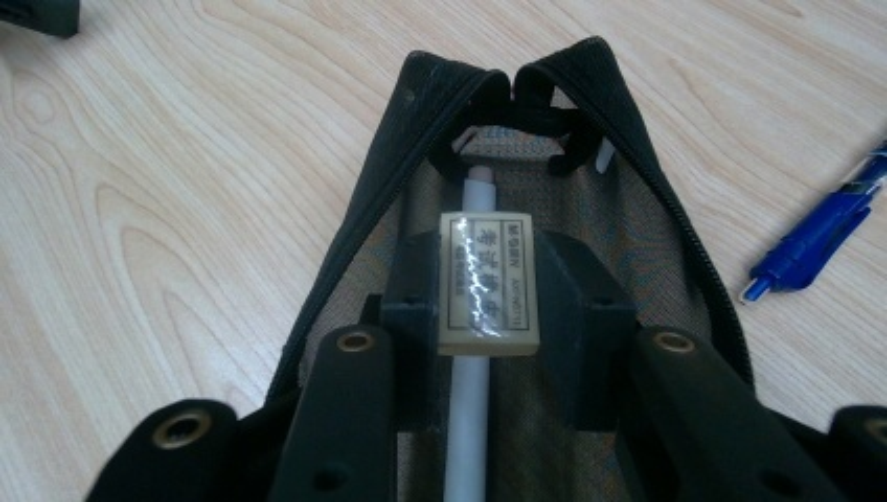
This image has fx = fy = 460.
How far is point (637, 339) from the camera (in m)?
0.073
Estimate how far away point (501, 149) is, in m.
0.174
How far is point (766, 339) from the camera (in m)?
0.155
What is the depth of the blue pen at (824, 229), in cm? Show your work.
Physical size ~ 1.5 cm
Edge pixels: (809, 214), (840, 245)
Apparent size = sqrt((840 - 809)**2 + (245 - 214)**2) = 44 px
Depth = focal length * physical size / apparent size = 460 * 1.5 / 44 = 15.7 cm
